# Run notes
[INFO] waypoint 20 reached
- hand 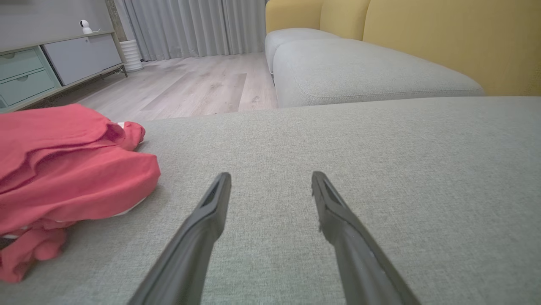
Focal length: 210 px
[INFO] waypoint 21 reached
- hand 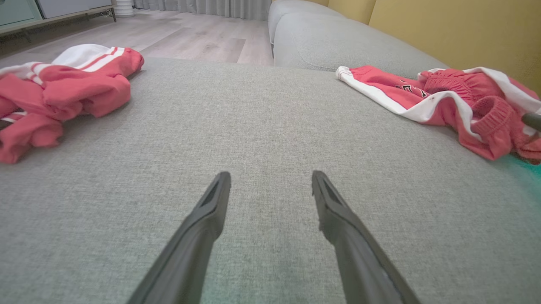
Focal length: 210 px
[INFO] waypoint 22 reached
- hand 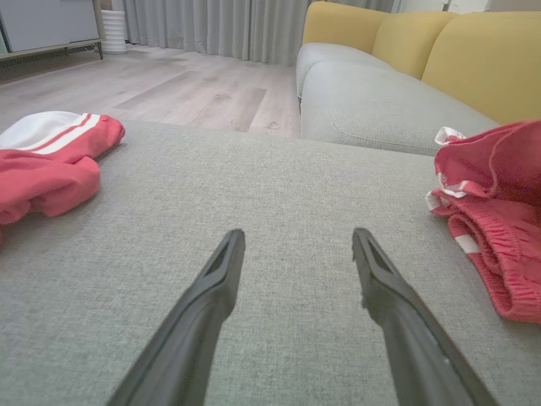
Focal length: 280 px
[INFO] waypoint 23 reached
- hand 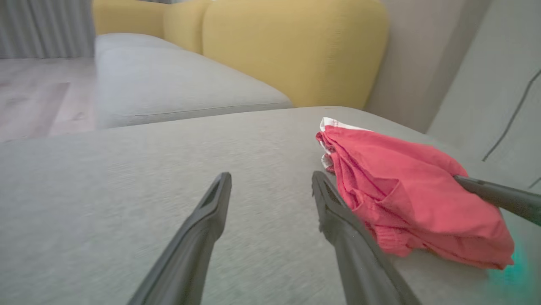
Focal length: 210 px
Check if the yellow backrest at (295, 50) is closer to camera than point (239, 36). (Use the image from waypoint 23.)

Yep

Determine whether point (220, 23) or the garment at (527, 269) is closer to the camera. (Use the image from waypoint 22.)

Of point (220, 23) and the garment at (527, 269), the lower depth value goes to the garment at (527, 269).

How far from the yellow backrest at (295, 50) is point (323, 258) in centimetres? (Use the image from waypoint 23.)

Point (323, 258) and the yellow backrest at (295, 50) are 71.9 cm apart.

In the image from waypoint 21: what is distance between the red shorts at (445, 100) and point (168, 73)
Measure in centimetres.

The segment joining the red shorts at (445, 100) and point (168, 73) has a length of 35.3 cm.

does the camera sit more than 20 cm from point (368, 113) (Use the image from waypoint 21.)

Yep

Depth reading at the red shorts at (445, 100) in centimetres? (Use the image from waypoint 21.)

The red shorts at (445, 100) appear at a camera distance of 22.5 cm.

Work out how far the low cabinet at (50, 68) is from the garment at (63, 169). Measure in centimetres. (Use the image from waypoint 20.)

distance from the low cabinet at (50, 68) to the garment at (63, 169) is roughly 217.1 cm

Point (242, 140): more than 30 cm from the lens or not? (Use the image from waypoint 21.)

Nope

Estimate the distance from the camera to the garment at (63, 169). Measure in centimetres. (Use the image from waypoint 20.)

The range from the camera to the garment at (63, 169) is 15.3 cm.

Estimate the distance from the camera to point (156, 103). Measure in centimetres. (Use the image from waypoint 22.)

The camera sees point (156, 103) at a depth of 165.8 cm.

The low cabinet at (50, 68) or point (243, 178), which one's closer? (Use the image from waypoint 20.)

Of point (243, 178) and the low cabinet at (50, 68), the lower depth value goes to point (243, 178).

